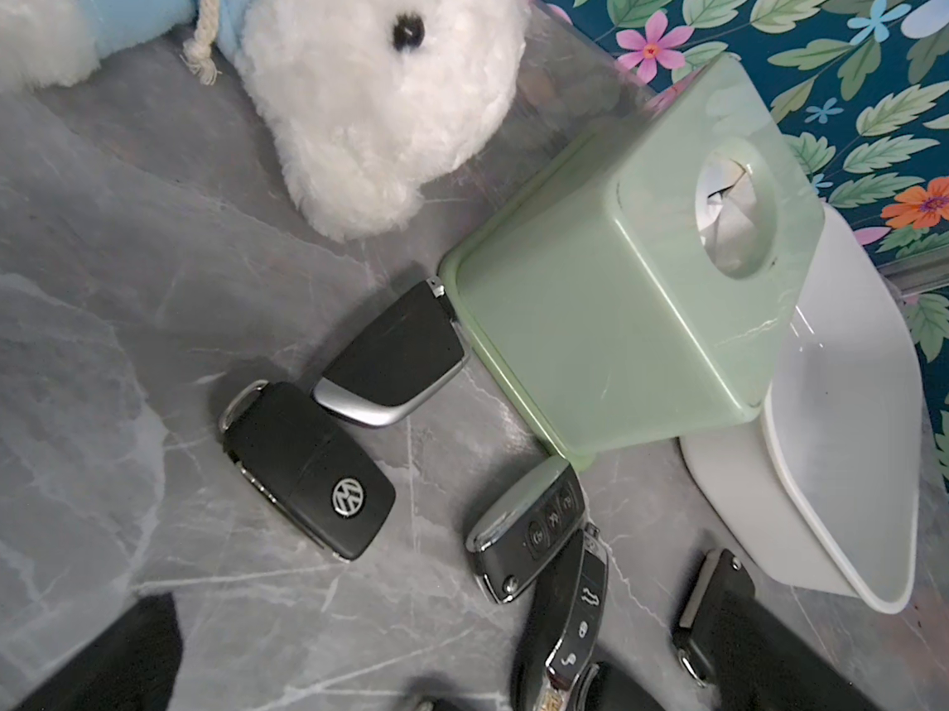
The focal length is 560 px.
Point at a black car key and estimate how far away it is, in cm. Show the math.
Pixel: (292, 451)
Edge pixels: (235, 398), (378, 532)
Size in the image = sqrt((378 - 235)**2 + (532 - 398)**2) = 196 px
True size ~ 6.8 cm
Distance from the camera = focal length * true size / size in the image = 560 * 6.8 / 196 = 19.4 cm
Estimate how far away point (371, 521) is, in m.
0.202
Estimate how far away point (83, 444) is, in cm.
17.3
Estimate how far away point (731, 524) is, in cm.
33.0
